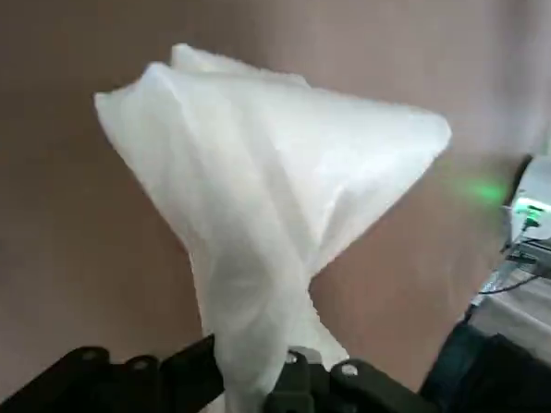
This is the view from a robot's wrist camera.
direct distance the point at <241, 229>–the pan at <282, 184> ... pan not visible
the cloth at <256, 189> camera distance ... 131 millimetres
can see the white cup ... no
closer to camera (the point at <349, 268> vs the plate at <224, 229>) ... no plate visible
